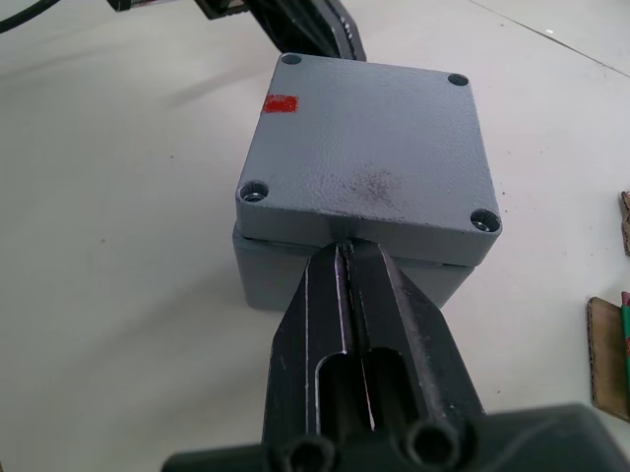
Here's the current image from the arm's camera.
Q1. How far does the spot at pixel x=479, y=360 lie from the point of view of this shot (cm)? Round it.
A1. I'd say 14 cm.

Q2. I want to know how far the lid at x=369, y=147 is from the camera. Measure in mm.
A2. 110 mm from the camera.

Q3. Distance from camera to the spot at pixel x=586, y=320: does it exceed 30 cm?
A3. Nope.

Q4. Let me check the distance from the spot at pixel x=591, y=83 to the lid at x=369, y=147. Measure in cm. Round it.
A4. Best guess: 26 cm.

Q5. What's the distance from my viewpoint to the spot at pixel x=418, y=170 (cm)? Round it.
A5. It's roughly 11 cm from the lens.

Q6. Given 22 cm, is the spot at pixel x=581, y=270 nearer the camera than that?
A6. Yep.

